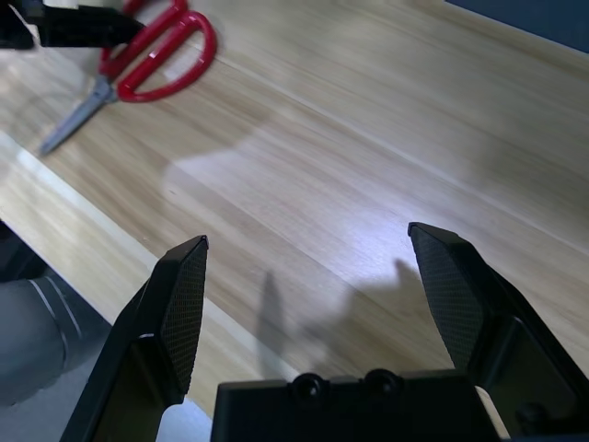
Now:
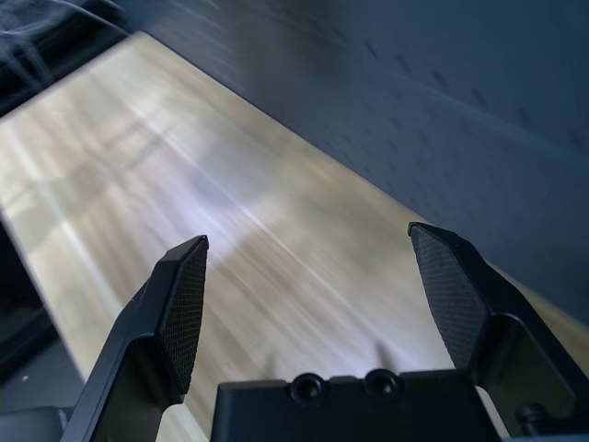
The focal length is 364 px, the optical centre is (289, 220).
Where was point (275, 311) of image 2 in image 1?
[211, 124]
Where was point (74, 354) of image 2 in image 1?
[13, 225]
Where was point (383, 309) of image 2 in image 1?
[330, 89]
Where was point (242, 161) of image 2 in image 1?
out of view
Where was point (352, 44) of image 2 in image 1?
out of view
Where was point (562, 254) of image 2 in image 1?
out of view
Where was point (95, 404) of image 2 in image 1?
on the gripper
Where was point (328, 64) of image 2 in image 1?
out of view
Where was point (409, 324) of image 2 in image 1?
[361, 97]
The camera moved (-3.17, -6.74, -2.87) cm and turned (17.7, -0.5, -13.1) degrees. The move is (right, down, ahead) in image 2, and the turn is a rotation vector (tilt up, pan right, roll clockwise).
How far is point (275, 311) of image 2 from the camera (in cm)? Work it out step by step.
Match in image 1: (211, 124)
Lens distortion: small
Corrected for the turn = (211, 124) rotated by (-17.7, 0.5, 13.1) degrees = (228, 224)
Disparity in y = 224 - 311 = -87 px
Pixels from centre = 224 - 220 = 4 px
Depth = (focal length · move down - pixels from centre · move ahead) / disparity = (364 · (-6.74) - 4 · (-2.87)) / (-87) = (-2453.36 - (-11.48)) / (-87) = -2441.88 / (-87) = 28.1 cm
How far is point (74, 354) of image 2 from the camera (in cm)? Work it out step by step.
Match in image 1: (13, 225)
Lens distortion: small
Corrected for the turn = (13, 225) rotated by (-17.7, 0.5, 13.1) degrees = (4, 275)
Disparity in y = 275 - 354 = -79 px
Pixels from centre = 275 - 220 = 55 px
Depth = (focal length · move down - pixels from centre · move ahead) / disparity = (364 · (-6.74) - 55 · (-2.87)) / (-79) = (-2453.36 - (-157.85)) / (-79) = -2295.51 / (-79) = 29.1 cm
